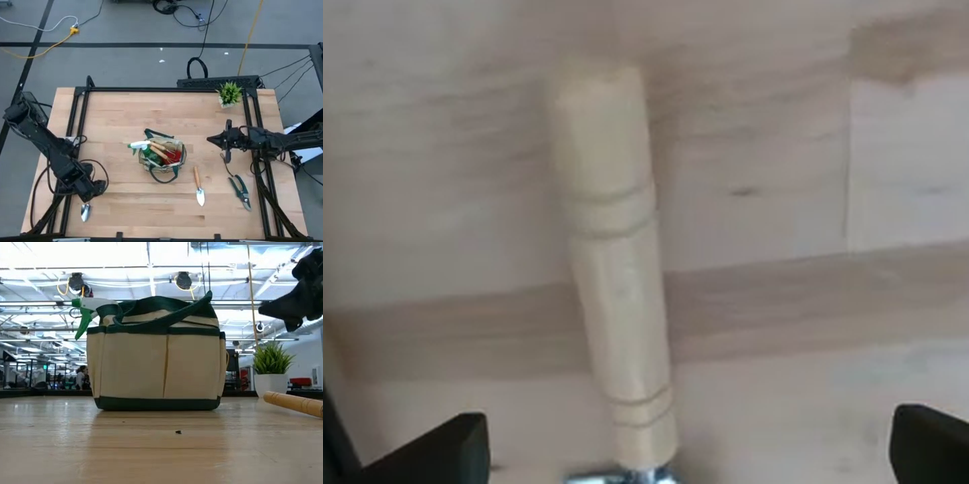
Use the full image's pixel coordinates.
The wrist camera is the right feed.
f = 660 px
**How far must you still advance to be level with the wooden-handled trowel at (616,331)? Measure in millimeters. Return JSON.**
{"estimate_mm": 45}

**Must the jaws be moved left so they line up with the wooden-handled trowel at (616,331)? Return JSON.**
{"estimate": true}

